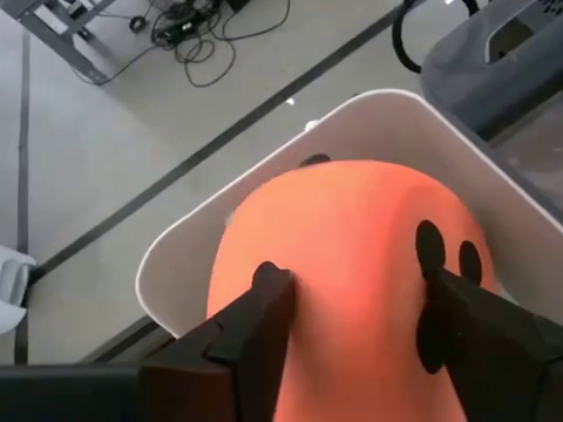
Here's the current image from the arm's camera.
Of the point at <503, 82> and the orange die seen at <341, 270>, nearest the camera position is the orange die seen at <341, 270>.
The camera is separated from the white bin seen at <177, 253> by 6 inches.
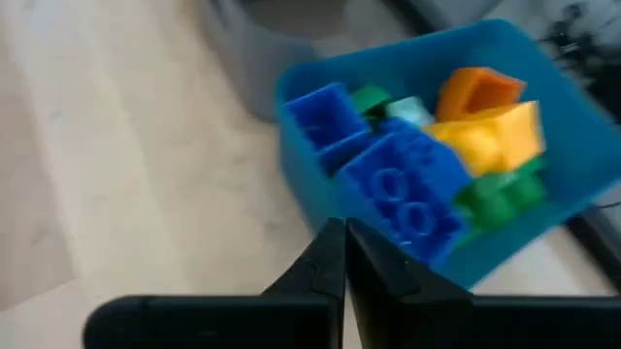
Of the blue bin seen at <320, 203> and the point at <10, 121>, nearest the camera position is the blue bin seen at <320, 203>.
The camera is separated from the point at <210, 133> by 8 inches.
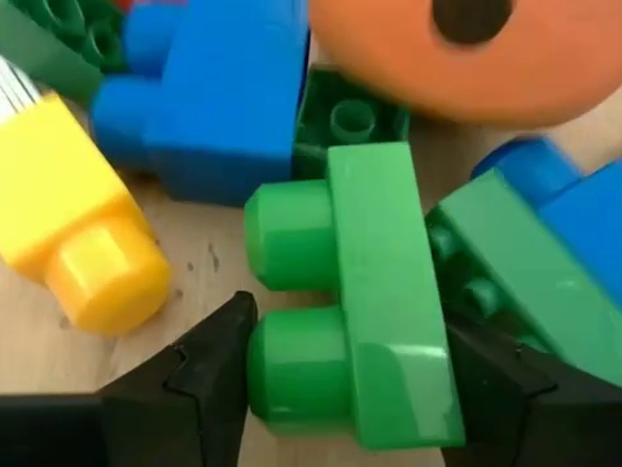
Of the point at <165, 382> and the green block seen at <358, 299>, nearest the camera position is the point at <165, 382>.
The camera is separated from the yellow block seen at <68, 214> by 4 inches.
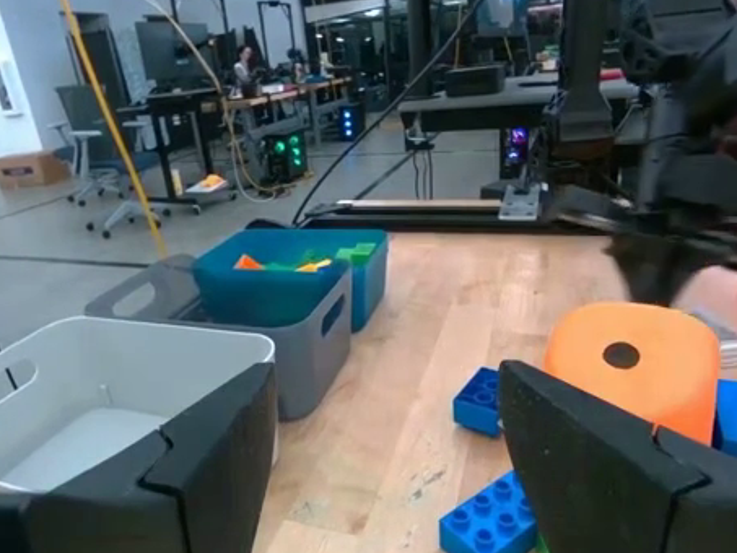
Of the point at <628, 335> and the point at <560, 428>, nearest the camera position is the point at <560, 428>.
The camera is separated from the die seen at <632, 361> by 11 inches.
